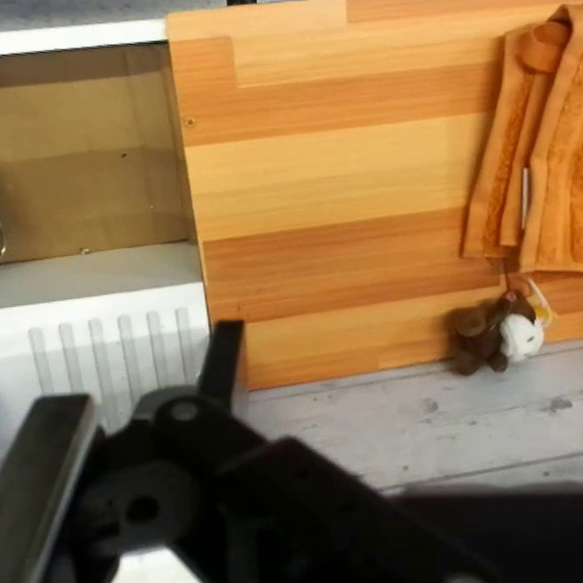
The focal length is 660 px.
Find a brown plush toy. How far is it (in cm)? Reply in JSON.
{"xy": [474, 322], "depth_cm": 43.7}
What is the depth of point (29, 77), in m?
0.46
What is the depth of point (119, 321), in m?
0.42
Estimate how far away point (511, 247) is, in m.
0.44
